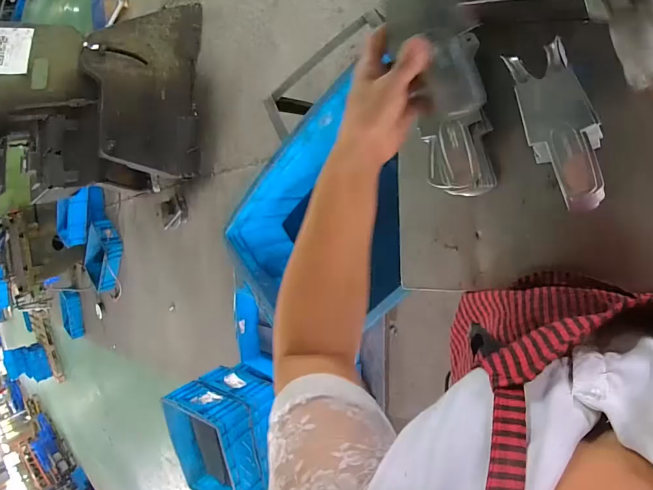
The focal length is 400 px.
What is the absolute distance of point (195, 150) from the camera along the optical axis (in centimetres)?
181.9

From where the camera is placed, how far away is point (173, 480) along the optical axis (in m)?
3.128

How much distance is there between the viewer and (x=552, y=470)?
15.7 cm

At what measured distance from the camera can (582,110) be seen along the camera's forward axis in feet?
1.089

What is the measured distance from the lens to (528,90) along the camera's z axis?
1.175 feet

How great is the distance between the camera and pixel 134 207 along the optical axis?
7.582 feet

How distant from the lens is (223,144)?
69.48 inches

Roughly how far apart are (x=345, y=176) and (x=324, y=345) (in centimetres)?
14.0

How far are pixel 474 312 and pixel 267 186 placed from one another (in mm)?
413

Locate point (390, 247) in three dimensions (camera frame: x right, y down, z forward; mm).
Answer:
(88, 3, 540)

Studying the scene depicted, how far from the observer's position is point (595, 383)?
0.656 feet

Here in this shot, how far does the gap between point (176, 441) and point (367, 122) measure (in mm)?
1414

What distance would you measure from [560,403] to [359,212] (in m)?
0.213

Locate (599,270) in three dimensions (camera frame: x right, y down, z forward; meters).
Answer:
(0.313, 0.028, 0.380)

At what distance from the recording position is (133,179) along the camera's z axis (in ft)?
5.903

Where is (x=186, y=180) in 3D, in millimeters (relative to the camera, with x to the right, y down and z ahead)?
(-715, -319, 1895)
